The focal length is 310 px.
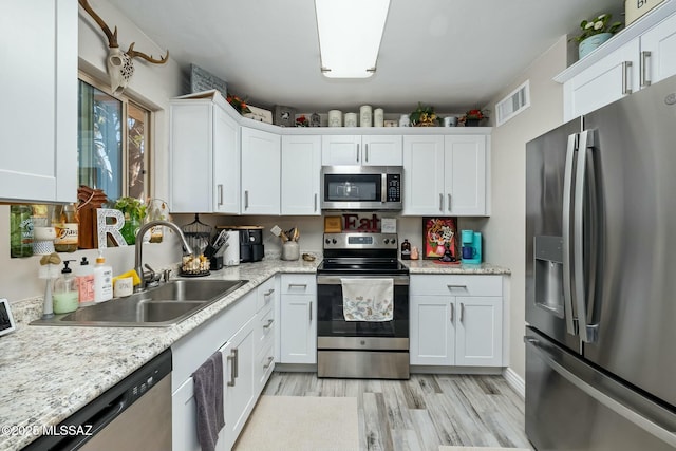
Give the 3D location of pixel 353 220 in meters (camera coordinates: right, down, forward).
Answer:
(0.16, -0.05, 3.22)

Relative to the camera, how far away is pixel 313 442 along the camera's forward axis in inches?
71.7

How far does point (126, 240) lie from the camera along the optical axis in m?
1.74

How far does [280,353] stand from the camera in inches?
102

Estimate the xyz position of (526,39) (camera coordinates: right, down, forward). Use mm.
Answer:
(1189, -1172, 1959)

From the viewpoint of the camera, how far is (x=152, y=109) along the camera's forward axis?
2143 millimetres

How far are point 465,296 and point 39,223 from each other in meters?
2.69

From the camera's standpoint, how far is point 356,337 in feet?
8.35

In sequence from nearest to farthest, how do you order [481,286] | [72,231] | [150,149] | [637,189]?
1. [637,189]
2. [72,231]
3. [150,149]
4. [481,286]

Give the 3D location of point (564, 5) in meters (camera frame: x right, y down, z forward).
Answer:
(1.20, -1.17, 1.65)

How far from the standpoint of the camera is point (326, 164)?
295 cm

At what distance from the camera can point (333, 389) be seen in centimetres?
240

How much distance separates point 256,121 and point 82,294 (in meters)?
1.88

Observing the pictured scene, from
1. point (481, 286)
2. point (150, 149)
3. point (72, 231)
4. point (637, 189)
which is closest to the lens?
point (637, 189)

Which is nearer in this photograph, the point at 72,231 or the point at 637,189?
the point at 637,189

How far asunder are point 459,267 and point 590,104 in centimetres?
148

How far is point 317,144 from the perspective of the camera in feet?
9.66

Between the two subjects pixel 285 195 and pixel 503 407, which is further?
pixel 285 195

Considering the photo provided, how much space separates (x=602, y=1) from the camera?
160cm

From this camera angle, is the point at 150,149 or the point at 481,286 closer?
the point at 150,149

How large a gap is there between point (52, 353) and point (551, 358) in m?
1.94

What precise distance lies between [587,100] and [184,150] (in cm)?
246

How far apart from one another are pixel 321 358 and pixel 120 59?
2.41 m
